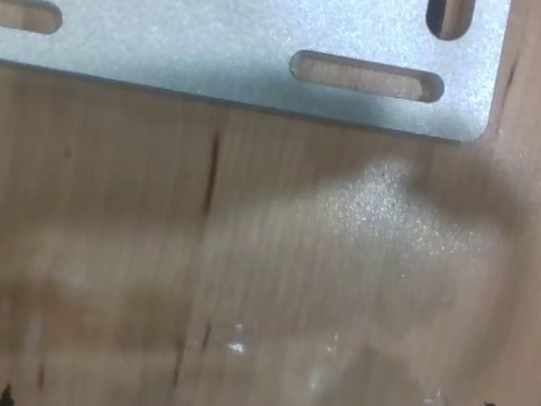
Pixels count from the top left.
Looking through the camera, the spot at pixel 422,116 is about 17 cm away.
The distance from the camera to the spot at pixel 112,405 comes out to 17 cm.
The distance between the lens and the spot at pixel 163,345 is 17 cm.
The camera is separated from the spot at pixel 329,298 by 18 cm.
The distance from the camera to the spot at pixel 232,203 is 17 cm.
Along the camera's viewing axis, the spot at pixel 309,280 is 18 cm out.
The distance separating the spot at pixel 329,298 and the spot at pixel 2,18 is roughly 9 cm.
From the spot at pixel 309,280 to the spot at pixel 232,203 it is 2 cm.
